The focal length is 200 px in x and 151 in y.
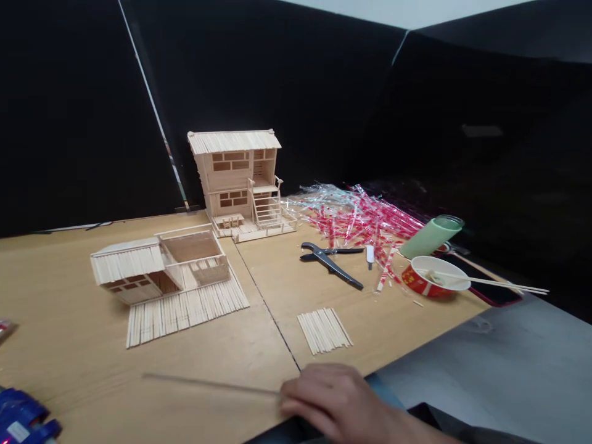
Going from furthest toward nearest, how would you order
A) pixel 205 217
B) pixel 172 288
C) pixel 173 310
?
pixel 205 217
pixel 172 288
pixel 173 310

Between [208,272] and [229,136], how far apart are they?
1.343 ft

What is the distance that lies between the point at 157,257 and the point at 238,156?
34.6 cm

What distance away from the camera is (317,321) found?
1.226ft

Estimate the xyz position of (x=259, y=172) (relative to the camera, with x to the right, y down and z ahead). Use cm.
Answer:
(-11.7, -21.1, 61.9)

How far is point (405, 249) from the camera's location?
58.0 cm

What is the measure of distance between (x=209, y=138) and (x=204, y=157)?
5.7cm

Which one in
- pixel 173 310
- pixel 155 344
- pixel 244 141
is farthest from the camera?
pixel 244 141

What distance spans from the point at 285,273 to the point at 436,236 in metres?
0.372

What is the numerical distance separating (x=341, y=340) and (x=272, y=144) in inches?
22.16

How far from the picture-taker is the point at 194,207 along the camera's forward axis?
62.7 cm

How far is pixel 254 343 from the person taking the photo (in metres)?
0.321

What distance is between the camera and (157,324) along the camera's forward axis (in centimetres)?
31.3

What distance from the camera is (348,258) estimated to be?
536mm

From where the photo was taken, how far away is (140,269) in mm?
288

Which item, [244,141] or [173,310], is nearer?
[173,310]

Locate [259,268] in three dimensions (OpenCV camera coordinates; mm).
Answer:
(-89, 151, 462)

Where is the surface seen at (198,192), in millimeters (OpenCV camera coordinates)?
(-307, -122, 581)

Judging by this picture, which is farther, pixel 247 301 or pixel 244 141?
pixel 244 141

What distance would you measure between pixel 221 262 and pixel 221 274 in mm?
34

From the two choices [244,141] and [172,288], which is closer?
[172,288]

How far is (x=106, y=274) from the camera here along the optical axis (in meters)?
0.267

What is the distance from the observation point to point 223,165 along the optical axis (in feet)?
1.504
